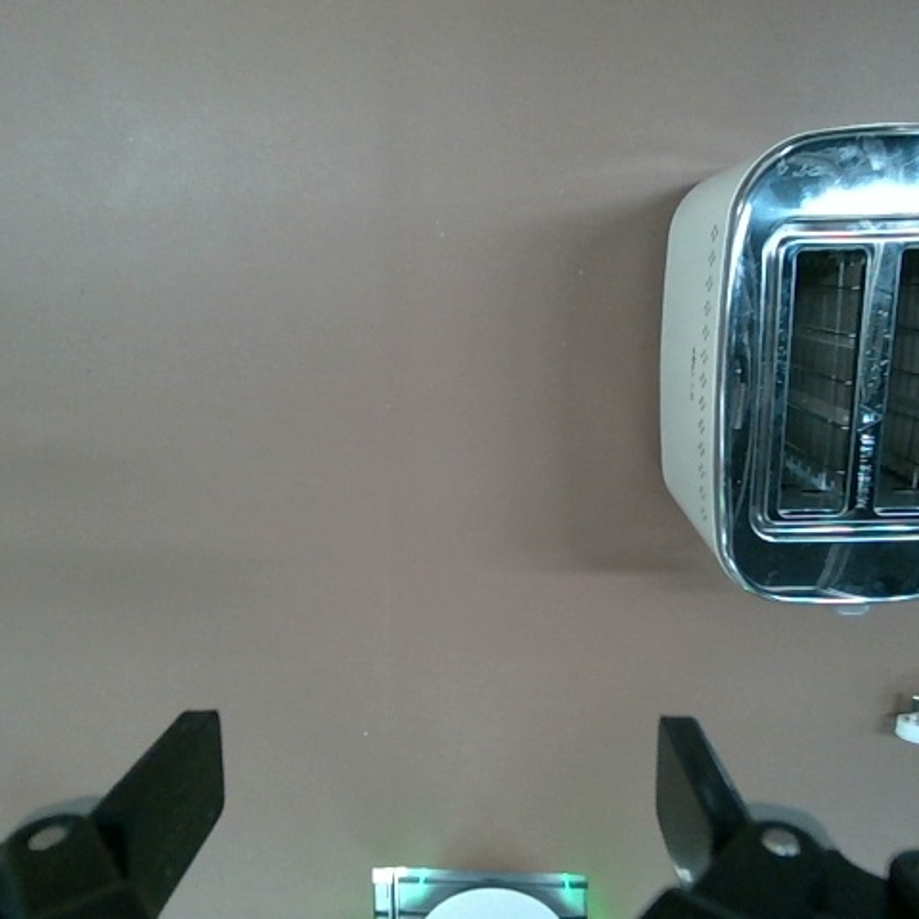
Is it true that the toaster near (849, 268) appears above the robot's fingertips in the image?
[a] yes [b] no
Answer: a
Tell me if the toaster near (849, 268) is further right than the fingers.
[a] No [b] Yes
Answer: b
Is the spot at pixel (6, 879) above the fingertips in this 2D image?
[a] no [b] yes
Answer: a
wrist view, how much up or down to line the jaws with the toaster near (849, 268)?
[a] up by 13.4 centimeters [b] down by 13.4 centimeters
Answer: a
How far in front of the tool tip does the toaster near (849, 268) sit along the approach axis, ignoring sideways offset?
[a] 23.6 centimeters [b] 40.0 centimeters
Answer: a
